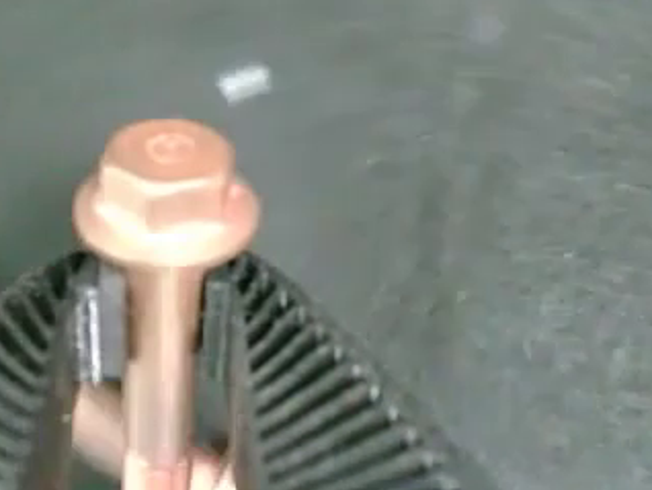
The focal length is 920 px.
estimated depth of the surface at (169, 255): 11.7 cm.
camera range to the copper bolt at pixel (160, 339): 12.6 cm.
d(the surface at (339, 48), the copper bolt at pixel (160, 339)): 5.5 cm.
